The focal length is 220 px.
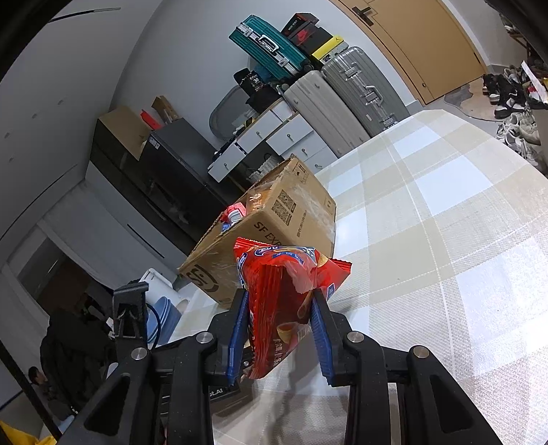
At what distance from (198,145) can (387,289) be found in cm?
248.5

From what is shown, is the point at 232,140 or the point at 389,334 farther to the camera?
the point at 232,140

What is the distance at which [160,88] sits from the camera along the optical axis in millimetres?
2090

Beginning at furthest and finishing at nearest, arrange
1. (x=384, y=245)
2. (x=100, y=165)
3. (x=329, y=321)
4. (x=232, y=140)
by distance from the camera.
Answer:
(x=100, y=165)
(x=232, y=140)
(x=384, y=245)
(x=329, y=321)

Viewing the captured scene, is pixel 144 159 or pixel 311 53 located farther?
pixel 144 159

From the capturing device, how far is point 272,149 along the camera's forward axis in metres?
1.95

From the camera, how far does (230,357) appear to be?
0.07 metres

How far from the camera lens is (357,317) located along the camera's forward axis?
0.580 feet

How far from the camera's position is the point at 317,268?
0.13 meters

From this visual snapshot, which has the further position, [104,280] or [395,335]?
[104,280]

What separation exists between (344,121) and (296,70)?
524 mm

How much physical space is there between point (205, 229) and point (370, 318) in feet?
8.89

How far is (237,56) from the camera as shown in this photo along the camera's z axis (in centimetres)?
172.7

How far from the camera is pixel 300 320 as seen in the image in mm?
111

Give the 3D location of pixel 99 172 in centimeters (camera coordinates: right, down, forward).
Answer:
(-272.3, -85.0, 263.1)

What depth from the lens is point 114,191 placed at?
278.9cm

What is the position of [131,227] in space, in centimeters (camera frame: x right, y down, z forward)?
(-240.7, 3.8, 319.2)

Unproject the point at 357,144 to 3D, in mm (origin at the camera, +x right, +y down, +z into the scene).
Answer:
(639, -618, 1565)

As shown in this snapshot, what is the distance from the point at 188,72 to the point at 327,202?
8.271 feet

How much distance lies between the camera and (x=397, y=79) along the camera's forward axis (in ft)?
4.87

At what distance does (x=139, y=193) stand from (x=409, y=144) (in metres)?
3.14

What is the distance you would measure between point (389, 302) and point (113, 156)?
3.34 meters

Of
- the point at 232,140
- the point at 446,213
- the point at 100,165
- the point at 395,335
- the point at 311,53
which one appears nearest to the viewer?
the point at 395,335
